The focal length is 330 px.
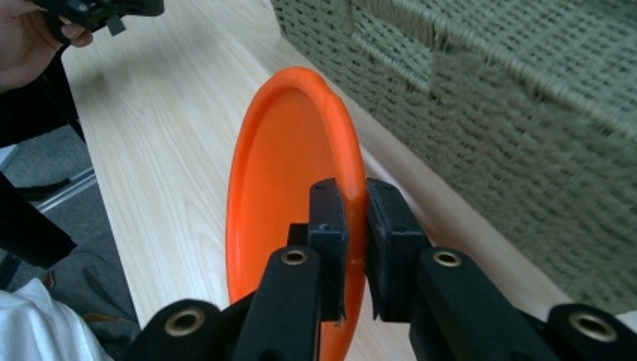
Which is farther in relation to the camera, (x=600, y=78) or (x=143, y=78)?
(x=143, y=78)

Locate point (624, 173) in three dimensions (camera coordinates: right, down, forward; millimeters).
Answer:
(119, -3, 126)

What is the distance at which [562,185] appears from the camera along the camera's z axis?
15.4cm

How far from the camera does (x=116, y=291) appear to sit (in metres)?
0.35

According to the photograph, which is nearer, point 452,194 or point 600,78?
point 452,194

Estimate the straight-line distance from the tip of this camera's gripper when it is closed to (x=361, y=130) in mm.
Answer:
189

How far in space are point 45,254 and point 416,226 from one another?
59.4cm

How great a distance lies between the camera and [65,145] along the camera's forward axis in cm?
144.3

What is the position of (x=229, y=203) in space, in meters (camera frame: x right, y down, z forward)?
(-0.065, 0.017, 0.239)

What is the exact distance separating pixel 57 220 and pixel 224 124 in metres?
1.31

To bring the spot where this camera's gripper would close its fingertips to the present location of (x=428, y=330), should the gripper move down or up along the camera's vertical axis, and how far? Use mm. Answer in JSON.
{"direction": "down", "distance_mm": 24}

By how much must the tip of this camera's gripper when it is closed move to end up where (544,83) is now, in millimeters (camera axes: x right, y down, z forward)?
(85, -47, 22)

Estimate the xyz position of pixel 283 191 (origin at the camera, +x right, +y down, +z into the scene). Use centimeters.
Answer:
(-2.2, 0.7, 20.4)

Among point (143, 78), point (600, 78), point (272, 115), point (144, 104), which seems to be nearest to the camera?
point (272, 115)

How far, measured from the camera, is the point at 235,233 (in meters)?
0.24

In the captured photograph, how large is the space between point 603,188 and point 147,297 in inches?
11.48

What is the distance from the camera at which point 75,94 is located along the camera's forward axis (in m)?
0.41

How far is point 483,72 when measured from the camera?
157mm

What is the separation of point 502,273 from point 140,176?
319mm

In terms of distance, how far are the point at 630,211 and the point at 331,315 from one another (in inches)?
5.41

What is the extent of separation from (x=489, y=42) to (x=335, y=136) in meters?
0.10

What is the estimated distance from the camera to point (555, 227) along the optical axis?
17.3 cm

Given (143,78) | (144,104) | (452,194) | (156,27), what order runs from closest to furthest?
(452,194) < (144,104) < (143,78) < (156,27)

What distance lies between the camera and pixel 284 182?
20.3 centimetres

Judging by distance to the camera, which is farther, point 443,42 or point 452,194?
point 452,194

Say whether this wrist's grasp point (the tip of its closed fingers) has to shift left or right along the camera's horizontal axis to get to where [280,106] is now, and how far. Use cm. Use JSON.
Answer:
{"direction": "left", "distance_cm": 3.1}

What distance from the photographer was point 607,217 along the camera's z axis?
0.468 feet
